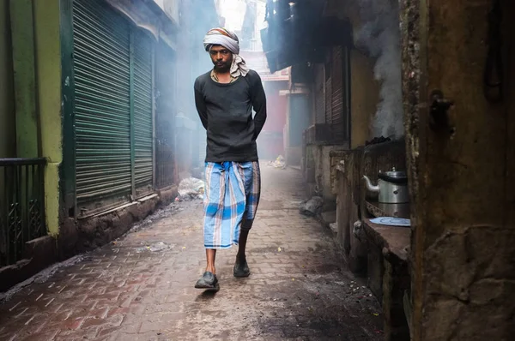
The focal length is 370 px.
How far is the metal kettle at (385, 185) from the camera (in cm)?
290.6
